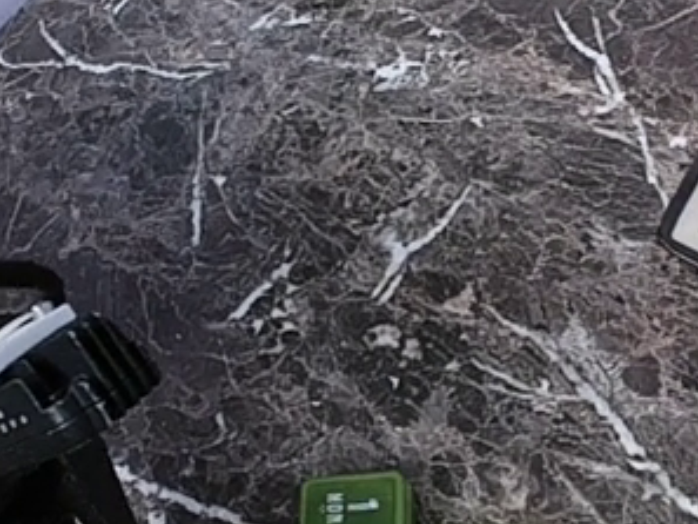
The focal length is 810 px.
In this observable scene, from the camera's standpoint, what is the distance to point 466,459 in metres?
0.30

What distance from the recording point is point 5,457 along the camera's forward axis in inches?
7.36

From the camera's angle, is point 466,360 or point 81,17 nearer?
point 466,360

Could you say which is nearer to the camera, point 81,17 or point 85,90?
point 85,90

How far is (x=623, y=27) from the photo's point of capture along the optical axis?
39.2 centimetres

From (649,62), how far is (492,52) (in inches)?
3.33

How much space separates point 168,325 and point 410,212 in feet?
0.43

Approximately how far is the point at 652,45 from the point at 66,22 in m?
0.44

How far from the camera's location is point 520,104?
15.30 inches

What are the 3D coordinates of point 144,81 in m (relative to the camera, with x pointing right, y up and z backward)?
(-0.135, 0.119, -0.511)

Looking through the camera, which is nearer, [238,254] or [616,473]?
[616,473]

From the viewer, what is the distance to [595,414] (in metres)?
0.29

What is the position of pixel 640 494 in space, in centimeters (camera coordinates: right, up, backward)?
(10.6, -8.5, -27.3)

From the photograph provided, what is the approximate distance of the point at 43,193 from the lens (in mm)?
487

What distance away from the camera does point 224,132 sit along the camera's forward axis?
17.87 inches

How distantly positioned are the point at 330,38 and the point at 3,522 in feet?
1.08

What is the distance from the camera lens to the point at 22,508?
0.25m

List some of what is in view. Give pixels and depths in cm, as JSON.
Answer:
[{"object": "containers", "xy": [356, 513], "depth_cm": 28.3}]
